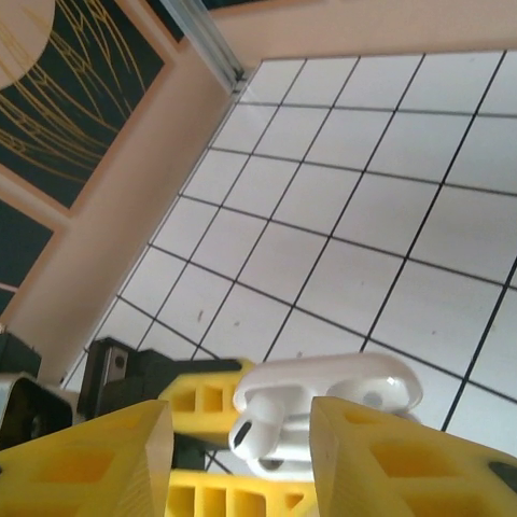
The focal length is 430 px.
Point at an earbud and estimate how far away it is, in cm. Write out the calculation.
Pixel: (254, 435)
Opposite edges: (240, 458), (276, 400)
Size in pixels = sqrt((276 - 240)**2 + (458 - 400)**2) = 68 px
True size ~ 2.1 cm
Distance from the camera = focal length * true size / size in pixels = 430 * 2.1 / 68 = 13.3 cm
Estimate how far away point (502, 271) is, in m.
0.414
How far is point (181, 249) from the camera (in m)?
0.670
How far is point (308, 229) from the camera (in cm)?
55.9
